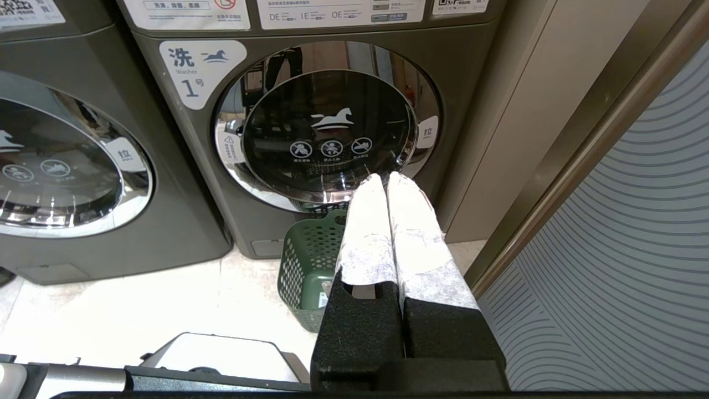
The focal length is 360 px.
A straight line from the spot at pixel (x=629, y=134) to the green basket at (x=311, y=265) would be 0.794 m long.
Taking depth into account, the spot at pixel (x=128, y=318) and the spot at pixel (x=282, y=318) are 0.508 m apart.
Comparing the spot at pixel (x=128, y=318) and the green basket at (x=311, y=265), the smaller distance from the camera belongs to the green basket at (x=311, y=265).
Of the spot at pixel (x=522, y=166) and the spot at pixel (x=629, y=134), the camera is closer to the spot at pixel (x=629, y=134).
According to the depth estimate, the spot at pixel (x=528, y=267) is 0.566 m from the camera.
